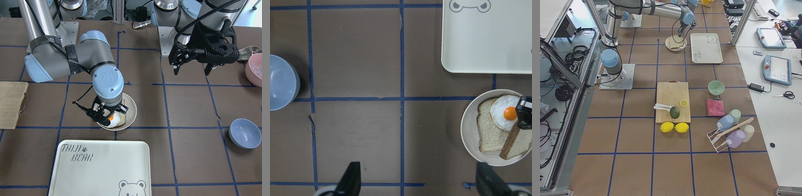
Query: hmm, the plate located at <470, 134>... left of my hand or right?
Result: right
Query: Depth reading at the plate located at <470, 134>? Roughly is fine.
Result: 50 cm
